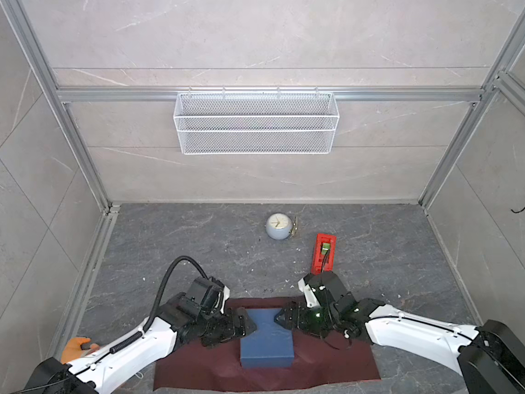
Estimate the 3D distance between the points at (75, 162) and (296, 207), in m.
0.752
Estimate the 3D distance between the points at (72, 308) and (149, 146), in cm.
55.3
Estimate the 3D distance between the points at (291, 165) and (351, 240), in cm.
32.5
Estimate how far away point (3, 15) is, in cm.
76.4
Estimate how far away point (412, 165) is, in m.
1.147
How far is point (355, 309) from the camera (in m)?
0.667
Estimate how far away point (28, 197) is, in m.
0.842
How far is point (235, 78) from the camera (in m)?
0.907
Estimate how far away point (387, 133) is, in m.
1.041
